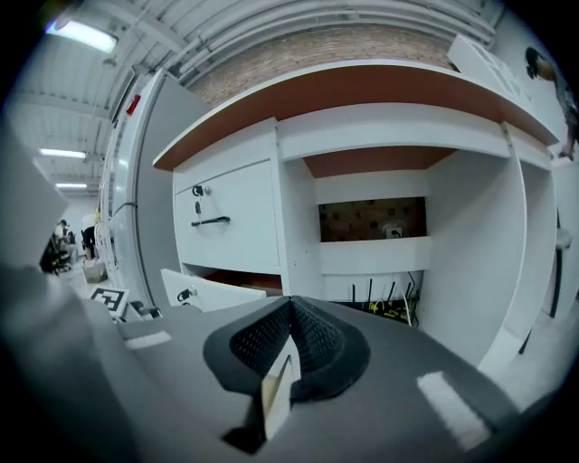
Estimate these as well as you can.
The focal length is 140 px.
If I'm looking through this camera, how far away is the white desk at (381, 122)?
about 15.3 cm
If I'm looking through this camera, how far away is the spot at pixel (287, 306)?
about 9.6 cm
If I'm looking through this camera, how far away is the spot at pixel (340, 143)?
about 17.8 cm
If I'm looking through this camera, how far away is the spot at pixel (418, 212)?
about 55.6 cm
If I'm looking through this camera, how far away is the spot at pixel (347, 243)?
about 55.6 cm
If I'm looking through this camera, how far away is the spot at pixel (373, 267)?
about 52.7 cm
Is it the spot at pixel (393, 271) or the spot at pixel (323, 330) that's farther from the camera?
the spot at pixel (393, 271)
